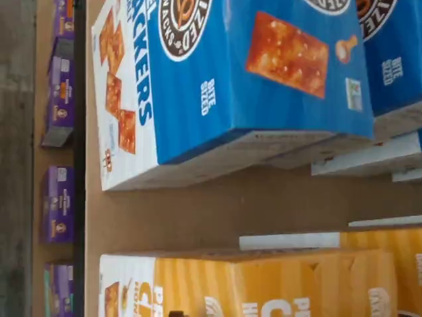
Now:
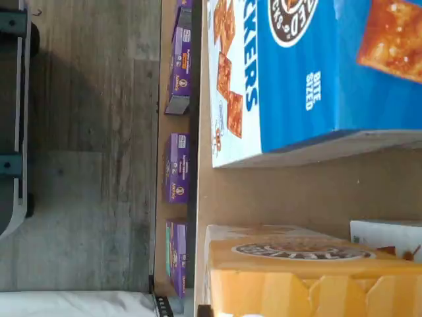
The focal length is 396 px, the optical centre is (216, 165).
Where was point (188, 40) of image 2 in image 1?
[67, 70]
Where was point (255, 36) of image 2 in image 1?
[146, 54]
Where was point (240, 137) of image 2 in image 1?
[133, 152]
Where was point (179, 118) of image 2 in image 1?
[58, 150]
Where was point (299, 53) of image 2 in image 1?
[192, 65]
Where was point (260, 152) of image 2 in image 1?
[156, 164]
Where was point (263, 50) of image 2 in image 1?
[155, 66]
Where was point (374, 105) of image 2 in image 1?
[263, 107]
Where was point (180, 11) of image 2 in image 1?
[57, 41]
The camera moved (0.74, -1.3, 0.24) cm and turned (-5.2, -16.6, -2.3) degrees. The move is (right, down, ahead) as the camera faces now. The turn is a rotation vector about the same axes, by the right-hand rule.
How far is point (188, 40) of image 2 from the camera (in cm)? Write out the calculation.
In image 1: (67, 70)
Lens distortion: small
Corrected for the turn = (67, 70) rotated by (5.2, 16.6, 2.3) degrees = (190, 35)
Disparity in y = 35 - 40 = -5 px, too small to triangulate
Depth by eye: about 81.0 cm
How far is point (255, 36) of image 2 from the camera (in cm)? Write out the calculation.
In image 1: (146, 54)
Lens distortion: small
Corrected for the turn = (146, 54) rotated by (5.2, 16.6, 2.3) degrees = (267, 14)
Disparity in y = 14 - 36 = -22 px
Pixels from centre = 14 - 165 = -151 px
Depth = (focal length * move down - pixels from centre * move ahead) / disparity = (396 * (-1.3) - (-151) * 0.24) / (-22) = (-514.8 - (-36.24)) / (-22) = -478.56 / (-22) = 21.8 cm
